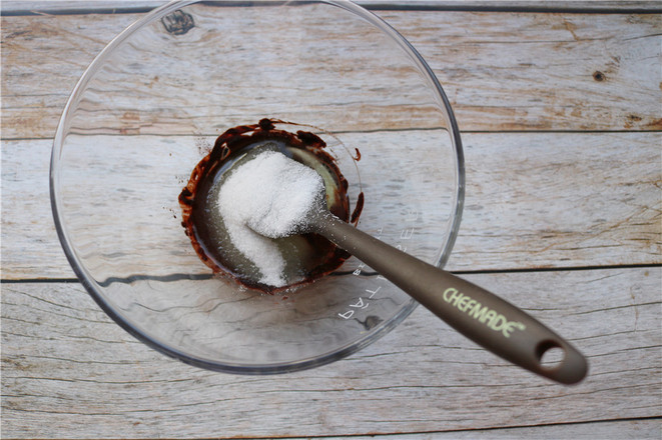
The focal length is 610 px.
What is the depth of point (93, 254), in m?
0.418
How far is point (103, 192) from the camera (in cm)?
43.4
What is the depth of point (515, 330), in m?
0.287
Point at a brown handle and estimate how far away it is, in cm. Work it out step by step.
Position in the image: (461, 304)
Edge pixels: (312, 220), (583, 376)
Apparent size = √((583 − 312)² + (376 − 220)²) = 313 px
Real size ≈ 15.4 cm
Distance from the camera = focal length × real size ÷ apparent size = 610 × 15.4 ÷ 313 = 30.0 cm
